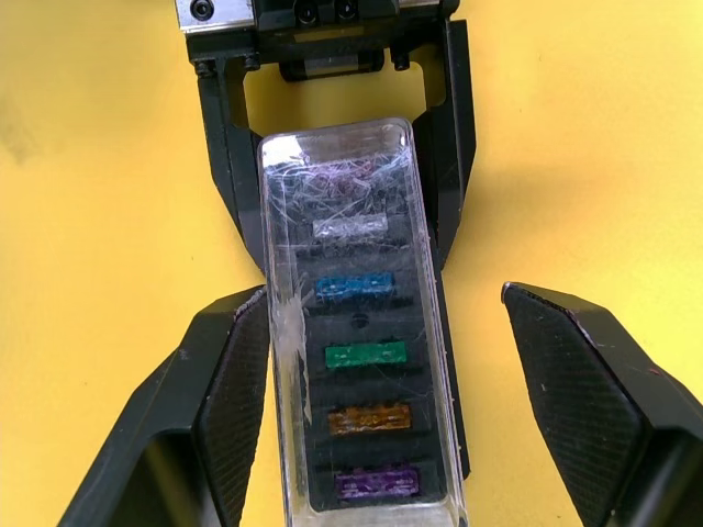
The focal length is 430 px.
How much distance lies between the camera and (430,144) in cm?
13.2

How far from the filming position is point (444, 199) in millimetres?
133

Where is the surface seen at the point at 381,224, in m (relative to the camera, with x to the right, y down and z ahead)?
(0.007, -0.010, 0.111)

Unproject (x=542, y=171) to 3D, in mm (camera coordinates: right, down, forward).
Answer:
(66, -32, 150)

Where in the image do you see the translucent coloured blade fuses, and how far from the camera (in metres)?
(367, 355), 0.105 metres

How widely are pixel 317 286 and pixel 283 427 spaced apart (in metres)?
0.036

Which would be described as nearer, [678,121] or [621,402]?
[621,402]

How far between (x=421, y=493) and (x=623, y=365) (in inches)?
2.30

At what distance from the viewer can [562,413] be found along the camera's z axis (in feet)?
0.253

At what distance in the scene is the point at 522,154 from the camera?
152 mm

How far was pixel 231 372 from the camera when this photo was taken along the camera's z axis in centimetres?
7.0

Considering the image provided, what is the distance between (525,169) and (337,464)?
0.115 m

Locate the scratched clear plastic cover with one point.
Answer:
(358, 320)

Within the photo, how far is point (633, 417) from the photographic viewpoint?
6.0 cm

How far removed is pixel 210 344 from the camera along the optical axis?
71 millimetres

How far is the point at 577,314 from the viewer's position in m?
0.076

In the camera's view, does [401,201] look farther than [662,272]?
No

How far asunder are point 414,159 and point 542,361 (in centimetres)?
5.9
